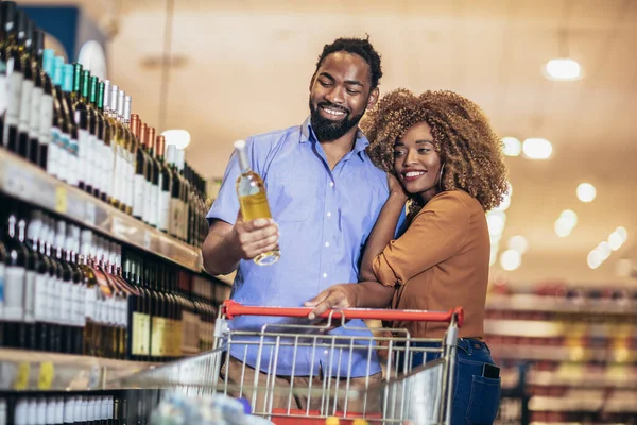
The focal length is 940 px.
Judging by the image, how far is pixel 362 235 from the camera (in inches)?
123

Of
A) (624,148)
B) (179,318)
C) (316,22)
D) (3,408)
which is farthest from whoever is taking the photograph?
(624,148)

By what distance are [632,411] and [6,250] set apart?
541 inches

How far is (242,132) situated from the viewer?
1448cm

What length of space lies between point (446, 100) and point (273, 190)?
717 millimetres

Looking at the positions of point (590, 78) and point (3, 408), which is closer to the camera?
point (3, 408)

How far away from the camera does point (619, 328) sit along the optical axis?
15.4 metres

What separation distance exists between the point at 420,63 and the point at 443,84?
841mm

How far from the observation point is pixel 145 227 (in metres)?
3.48

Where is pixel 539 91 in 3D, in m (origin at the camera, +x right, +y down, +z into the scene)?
(2.83, -1.54, 11.98)

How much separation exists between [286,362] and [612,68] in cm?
921

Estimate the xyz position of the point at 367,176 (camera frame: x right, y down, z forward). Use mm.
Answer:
(169, -122, 3199)

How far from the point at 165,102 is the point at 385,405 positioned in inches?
435

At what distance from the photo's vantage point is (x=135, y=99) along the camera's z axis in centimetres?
1305

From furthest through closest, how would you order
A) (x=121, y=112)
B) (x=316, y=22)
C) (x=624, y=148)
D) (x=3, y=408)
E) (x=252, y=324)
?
(x=624, y=148) → (x=316, y=22) → (x=121, y=112) → (x=252, y=324) → (x=3, y=408)

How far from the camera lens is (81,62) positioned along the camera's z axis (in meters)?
3.56

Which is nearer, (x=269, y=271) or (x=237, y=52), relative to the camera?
(x=269, y=271)

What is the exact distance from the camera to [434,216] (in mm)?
3000

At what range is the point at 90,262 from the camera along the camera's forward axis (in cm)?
319

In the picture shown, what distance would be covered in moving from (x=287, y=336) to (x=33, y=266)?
0.76 m

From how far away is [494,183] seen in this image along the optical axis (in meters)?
3.28

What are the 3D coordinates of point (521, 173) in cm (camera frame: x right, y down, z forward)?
(350, -67, 1609)

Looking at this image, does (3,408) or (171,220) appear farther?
(171,220)
